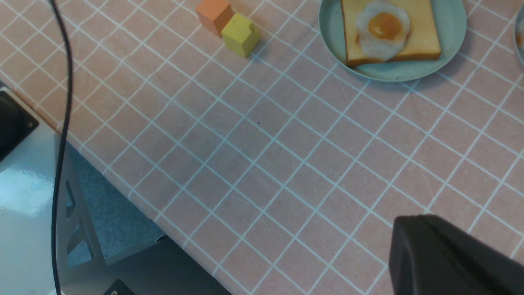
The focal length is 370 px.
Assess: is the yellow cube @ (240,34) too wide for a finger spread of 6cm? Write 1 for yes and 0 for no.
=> 0
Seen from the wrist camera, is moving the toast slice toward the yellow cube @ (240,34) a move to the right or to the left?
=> left
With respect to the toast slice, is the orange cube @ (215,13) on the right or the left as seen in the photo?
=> left
